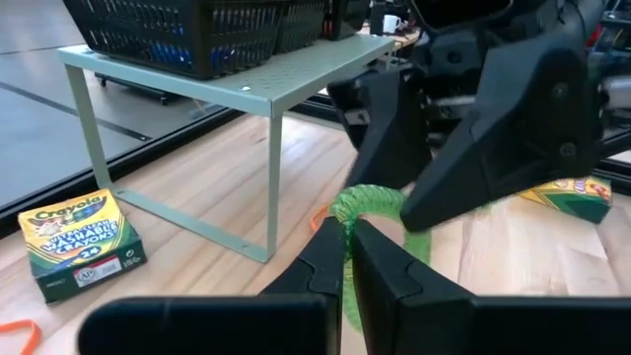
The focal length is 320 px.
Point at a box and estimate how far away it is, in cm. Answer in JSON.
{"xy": [84, 243], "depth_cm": 26.3}
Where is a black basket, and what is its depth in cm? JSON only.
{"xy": [198, 38], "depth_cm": 20.7}
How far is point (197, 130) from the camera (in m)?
0.485
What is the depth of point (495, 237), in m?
0.341
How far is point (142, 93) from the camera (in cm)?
283.5
